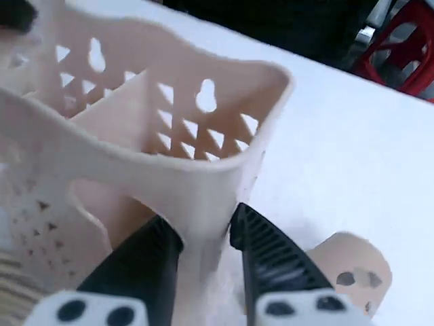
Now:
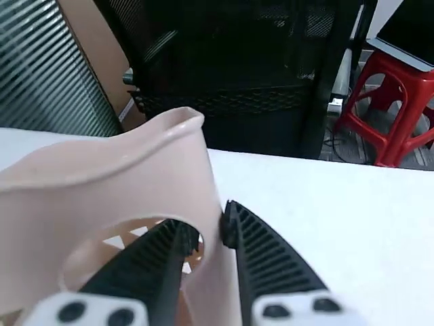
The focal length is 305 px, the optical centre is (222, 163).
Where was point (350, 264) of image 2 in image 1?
[351, 167]
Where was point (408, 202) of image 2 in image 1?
[419, 129]
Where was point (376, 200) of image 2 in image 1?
[391, 119]
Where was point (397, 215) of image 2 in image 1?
[406, 137]
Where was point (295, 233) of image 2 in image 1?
[306, 130]
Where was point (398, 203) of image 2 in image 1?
[410, 127]
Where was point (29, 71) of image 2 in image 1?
out of view
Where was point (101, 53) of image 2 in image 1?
out of view
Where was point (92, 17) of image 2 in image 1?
out of view
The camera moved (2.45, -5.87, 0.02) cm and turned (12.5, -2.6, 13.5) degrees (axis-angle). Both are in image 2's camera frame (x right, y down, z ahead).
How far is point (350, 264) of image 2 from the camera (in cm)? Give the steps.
In image 1: (351, 167)
Lens distortion: small
With the camera's turn undone = (351, 167) rotated by (-12.5, 2.6, -13.5) degrees = (375, 201)
Disparity in y = 201 − 264 = -63 px
Pixels from centre = 201 − 163 = 38 px
Depth = (focal length × move down − pixels from centre × move ahead) / disparity = (305 × (-5.87) − 38 × 0.02) / (-63) = (-1790.35 − 0.76) / (-63) = -1791.11 / (-63) = 28.4 cm
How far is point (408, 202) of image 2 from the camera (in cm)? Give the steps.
In image 1: (419, 129)
Lens distortion: small
With the camera's turn undone = (419, 129) rotated by (-12.5, 2.6, -13.5) degrees = (430, 148)
Disparity in y = 148 − 202 = -54 px
Pixels from centre = 148 − 163 = -15 px
Depth = (focal length × move down − pixels from centre × move ahead) / disparity = (305 × (-5.87) − (-15) × 0.02) / (-54) = (-1790.35 − (-0.3)) / (-54) = -1790.05 / (-54) = 33.1 cm
